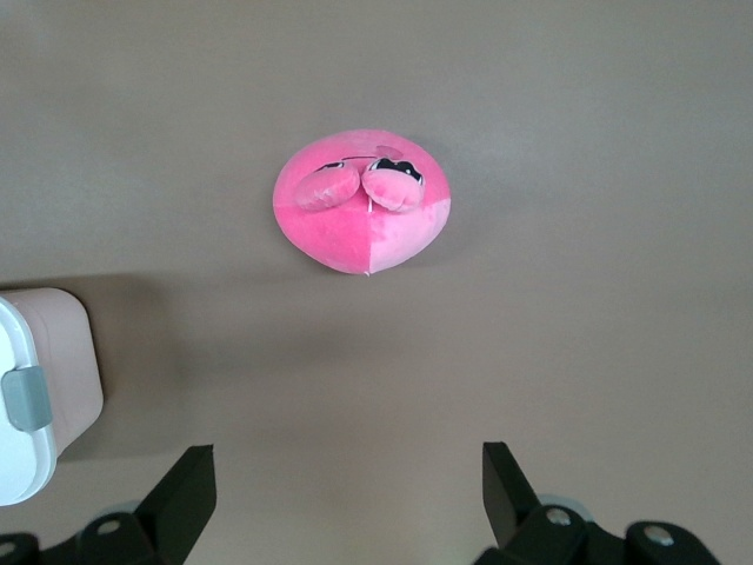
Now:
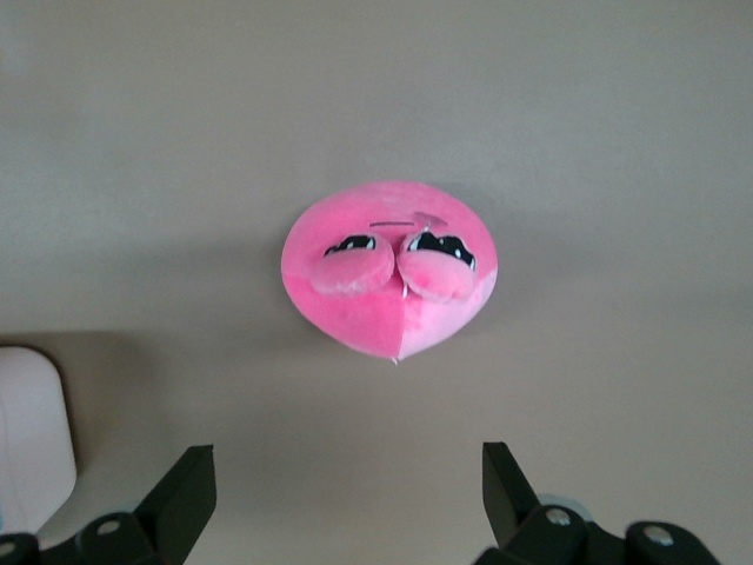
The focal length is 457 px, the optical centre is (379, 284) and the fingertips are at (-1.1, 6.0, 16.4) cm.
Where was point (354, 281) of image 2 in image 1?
[327, 188]
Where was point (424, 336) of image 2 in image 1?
[388, 247]
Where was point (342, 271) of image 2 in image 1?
[318, 182]
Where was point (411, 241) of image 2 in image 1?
[372, 164]
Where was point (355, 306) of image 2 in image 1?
[332, 222]
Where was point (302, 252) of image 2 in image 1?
[289, 185]
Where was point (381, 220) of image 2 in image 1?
[351, 155]
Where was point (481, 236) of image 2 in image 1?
[434, 169]
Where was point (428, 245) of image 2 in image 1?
[385, 166]
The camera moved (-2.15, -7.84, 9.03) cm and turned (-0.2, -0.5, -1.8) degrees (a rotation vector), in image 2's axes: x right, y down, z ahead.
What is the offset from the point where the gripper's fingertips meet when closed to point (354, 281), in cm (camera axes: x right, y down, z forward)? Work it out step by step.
In image 1: (327, 188)
Lens distortion: small
With the camera's turn undone = (327, 188) rotated by (0.2, 0.5, 1.8) degrees = (334, 185)
Shift in y = 185 - 281 = -96 px
Pixels from centre = 185 - 284 = -99 px
Depth = (focal length * move down - pixels from centre * move ahead) / shift = (457 * (-7.84) - (-99) * 9.03) / (-96) = (-3582.88 - (-893.97)) / (-96) = -2688.91 / (-96) = 28.0 cm
Right of the camera = (x - centre x) * depth / focal length = (354 - 379) * 28.0 / 457 = -1.5 cm
Down from the camera = (y - centre y) * depth / focal length = (281 - 284) * 28.0 / 457 = -0.2 cm
Offset = (right, down, depth) - fingertips = (-1.5, -0.2, 28.0) - (-1.1, 6.0, 16.4) = (-0.4, -6.2, 11.6) cm
Would closing now pinch that exact spot? no
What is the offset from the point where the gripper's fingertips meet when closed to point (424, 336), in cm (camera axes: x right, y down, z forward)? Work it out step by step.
In image 1: (388, 247)
Lens distortion: small
With the camera's turn undone = (388, 247) rotated by (0.2, 0.5, 1.8) degrees = (393, 246)
Shift in y = 246 - 336 = -90 px
Pixels from centre = 246 - 284 = -38 px
Depth = (focal length * move down - pixels from centre * move ahead) / shift = (457 * (-7.84) - (-38) * 9.03) / (-90) = (-3582.88 - (-343.14)) / (-90) = -3239.74 / (-90) = 36.0 cm
Right of the camera = (x - centre x) * depth / focal length = (424 - 379) * 36.0 / 457 = 3.5 cm
Down from the camera = (y - centre y) * depth / focal length = (336 - 284) * 36.0 / 457 = 4.1 cm
Offset = (right, down, depth) - fingertips = (3.5, 4.1, 36.0) - (-1.1, 6.0, 16.4) = (4.6, -1.9, 19.6) cm
Would closing now pinch that exact spot? no
